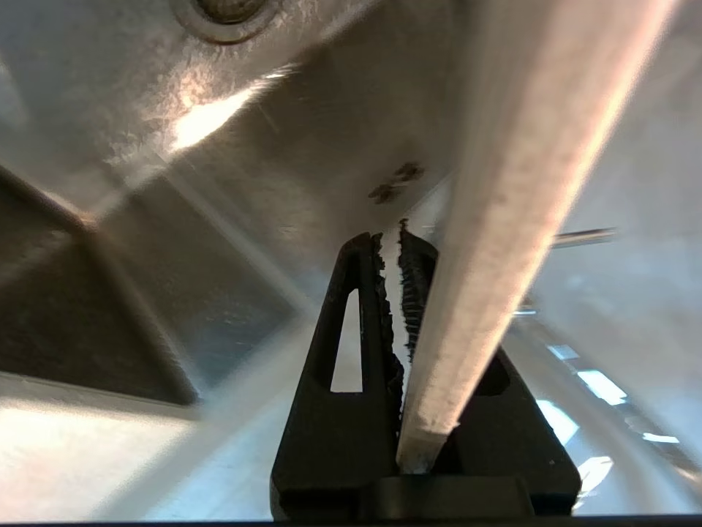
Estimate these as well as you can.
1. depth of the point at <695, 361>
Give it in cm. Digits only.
43.9
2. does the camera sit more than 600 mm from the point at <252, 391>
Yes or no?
No
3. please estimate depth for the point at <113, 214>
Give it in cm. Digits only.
43.4
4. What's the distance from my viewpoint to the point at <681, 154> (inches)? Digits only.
20.4
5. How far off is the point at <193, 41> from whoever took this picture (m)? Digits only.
0.384
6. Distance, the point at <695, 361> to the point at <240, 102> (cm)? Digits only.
49.9
